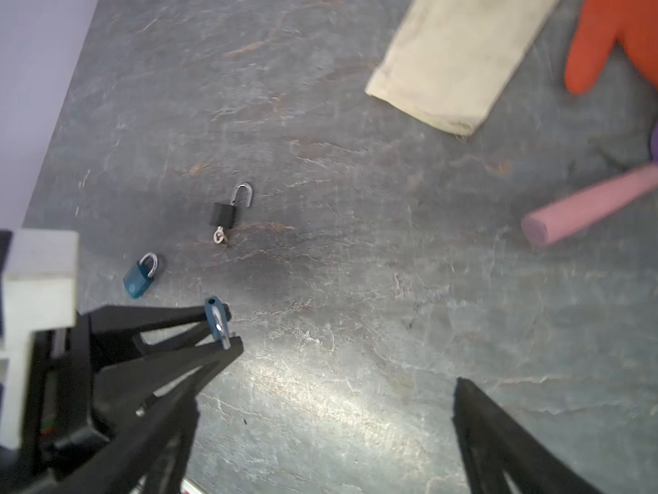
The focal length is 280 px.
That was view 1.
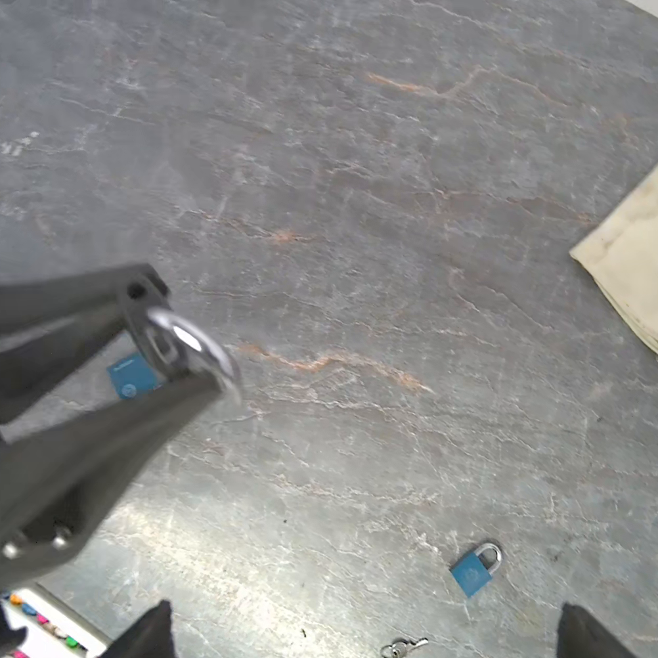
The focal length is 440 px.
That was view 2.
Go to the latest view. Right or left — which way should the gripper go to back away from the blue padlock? left
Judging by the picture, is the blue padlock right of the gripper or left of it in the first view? left
